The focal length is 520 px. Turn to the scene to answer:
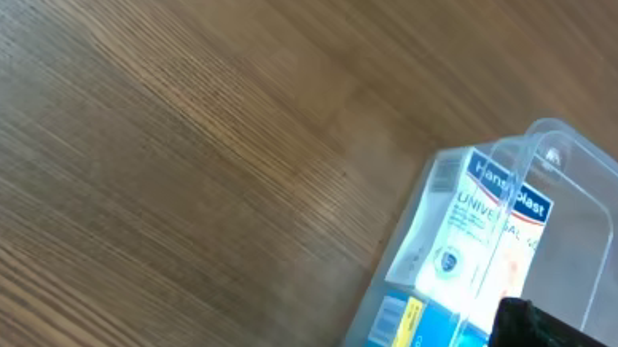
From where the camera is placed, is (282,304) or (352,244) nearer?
(282,304)

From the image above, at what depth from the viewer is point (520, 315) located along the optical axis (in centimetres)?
9.3

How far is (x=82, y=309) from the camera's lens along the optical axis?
28.8cm

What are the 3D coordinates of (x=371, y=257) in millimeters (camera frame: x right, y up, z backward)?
(43, -59, -378)

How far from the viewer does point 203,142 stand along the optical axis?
0.32m

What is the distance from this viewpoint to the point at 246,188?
0.34 m

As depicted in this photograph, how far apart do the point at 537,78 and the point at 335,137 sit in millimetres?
205

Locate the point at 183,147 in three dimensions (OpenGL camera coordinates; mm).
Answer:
(-79, 16, -317)

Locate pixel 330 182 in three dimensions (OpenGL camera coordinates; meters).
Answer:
(0.014, -0.006, -0.364)

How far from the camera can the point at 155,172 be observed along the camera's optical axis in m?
0.31

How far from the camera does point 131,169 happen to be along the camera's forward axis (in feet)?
0.99

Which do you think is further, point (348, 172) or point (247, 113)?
point (348, 172)

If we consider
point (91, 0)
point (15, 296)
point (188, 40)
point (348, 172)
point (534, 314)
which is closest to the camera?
point (534, 314)

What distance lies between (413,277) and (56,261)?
21.7cm

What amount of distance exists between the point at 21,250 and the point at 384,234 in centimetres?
24.0

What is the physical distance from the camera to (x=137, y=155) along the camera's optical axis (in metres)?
0.30

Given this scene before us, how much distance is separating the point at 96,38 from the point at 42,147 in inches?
2.84

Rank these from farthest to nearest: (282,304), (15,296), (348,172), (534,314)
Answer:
(348,172), (282,304), (15,296), (534,314)

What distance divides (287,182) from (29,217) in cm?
16.1

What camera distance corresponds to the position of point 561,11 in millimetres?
476

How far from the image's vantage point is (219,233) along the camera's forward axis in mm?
327

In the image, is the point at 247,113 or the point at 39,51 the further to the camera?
the point at 247,113

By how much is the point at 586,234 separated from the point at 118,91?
0.40 m
